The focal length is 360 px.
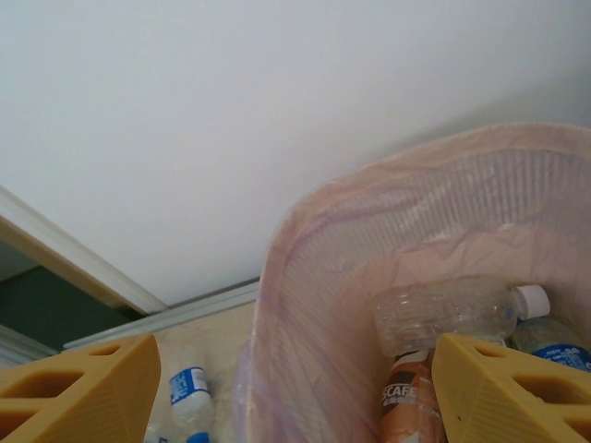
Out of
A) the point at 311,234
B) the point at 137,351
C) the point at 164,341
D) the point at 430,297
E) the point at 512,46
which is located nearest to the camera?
the point at 137,351

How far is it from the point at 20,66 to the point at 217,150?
271 millimetres

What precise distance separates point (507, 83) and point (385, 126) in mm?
170

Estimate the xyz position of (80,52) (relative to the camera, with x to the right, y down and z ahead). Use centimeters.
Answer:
(-26.9, -21.2, 45.6)

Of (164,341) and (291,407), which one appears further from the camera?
(164,341)

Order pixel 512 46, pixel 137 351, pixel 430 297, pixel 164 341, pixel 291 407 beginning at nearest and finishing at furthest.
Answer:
pixel 137 351 → pixel 291 407 → pixel 430 297 → pixel 512 46 → pixel 164 341

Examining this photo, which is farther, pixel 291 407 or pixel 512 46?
pixel 512 46

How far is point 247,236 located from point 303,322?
0.42 m

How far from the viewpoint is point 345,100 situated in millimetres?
509

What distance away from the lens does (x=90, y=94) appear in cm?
49.6

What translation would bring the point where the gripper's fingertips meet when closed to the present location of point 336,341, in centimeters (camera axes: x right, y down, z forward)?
(3.9, 7.9, 24.1)

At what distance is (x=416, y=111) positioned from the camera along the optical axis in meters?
0.52

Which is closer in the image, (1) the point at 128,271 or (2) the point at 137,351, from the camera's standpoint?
(2) the point at 137,351

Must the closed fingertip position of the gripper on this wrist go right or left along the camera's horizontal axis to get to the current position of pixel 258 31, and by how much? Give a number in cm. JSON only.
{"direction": "left", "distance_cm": 4.4}

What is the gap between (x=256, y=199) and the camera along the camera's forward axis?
63.8 centimetres

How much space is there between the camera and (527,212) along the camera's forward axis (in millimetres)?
294

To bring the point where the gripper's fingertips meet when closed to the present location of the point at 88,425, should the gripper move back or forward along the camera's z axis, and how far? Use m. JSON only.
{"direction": "back", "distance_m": 0.029}

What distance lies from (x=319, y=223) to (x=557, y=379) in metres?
0.25

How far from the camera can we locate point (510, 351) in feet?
0.26

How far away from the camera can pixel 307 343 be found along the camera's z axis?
0.957 feet

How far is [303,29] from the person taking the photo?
442 millimetres

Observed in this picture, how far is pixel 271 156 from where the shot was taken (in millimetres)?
575

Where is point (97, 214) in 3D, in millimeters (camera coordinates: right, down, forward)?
(-358, -9, 660)

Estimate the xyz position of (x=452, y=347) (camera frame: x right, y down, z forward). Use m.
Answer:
(0.037, 0.030, 0.084)

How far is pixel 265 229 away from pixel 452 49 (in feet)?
1.37

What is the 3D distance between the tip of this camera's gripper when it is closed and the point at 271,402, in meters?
0.15

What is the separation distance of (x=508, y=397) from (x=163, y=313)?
81.3cm
